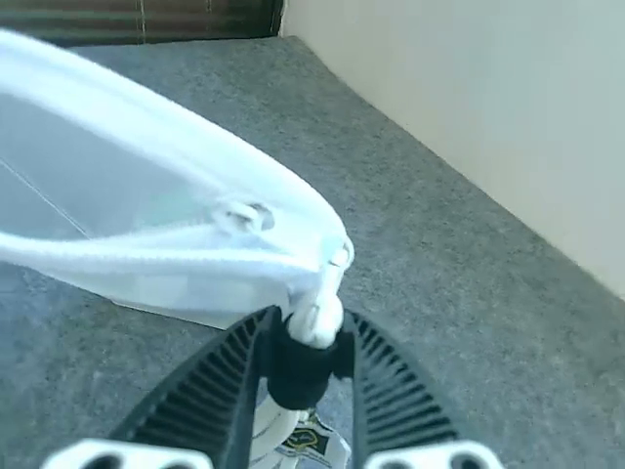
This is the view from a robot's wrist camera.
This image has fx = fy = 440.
1. What's the length of the vector from the spot at pixel (394, 64) to the spot at pixel (467, 297)? Report lengths in cm. Round it.
32cm
2. Tell me how far into the scene the spot at pixel (515, 336) sits, measured from the camera. Report lengths in cm. Round it.
33cm
3. Give me the depth of the spot at pixel (350, 103). Report lengths in cm. Round it.
54cm
4. Which is nearer to the camera, would you say: the spot at pixel (394, 64) or the spot at pixel (502, 433)?
the spot at pixel (502, 433)
